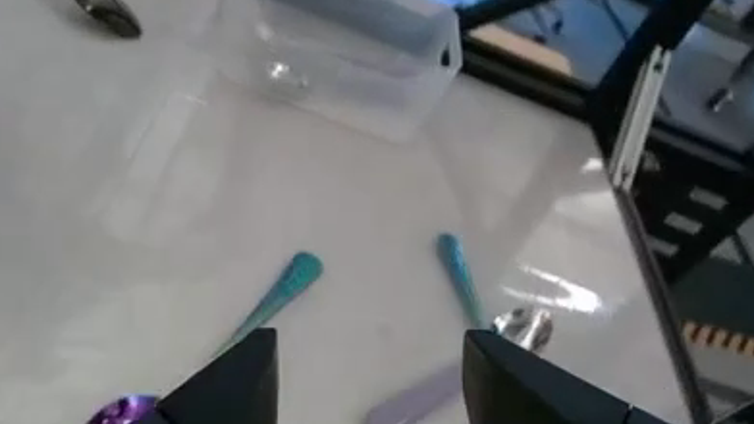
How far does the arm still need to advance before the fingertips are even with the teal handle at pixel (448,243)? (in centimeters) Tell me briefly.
The teal handle at pixel (448,243): 36.1 cm.
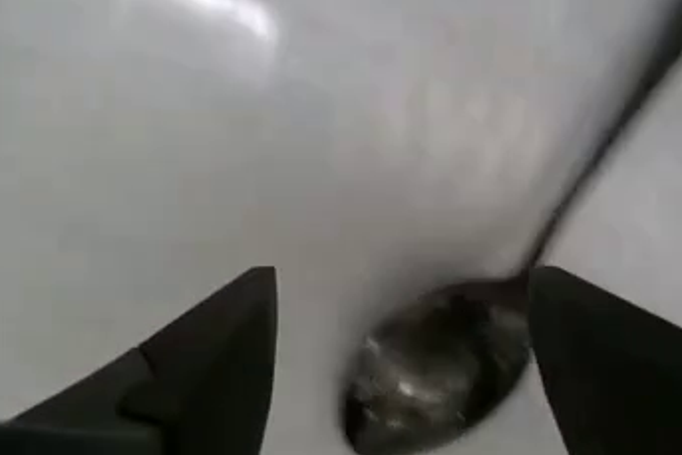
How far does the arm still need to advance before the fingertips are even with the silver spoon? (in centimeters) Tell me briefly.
The silver spoon: 7.0 cm.
